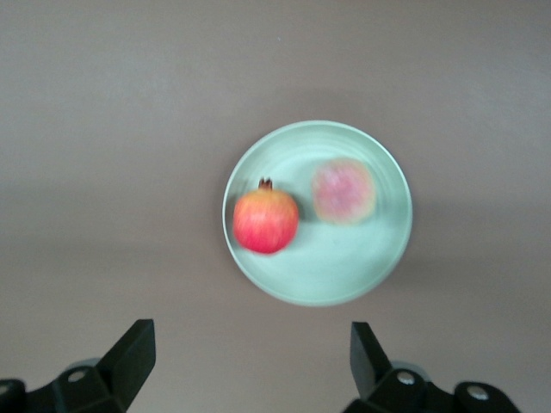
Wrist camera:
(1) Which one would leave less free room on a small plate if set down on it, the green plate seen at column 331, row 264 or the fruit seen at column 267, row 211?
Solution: the green plate
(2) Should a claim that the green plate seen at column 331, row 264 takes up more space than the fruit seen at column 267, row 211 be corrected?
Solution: no
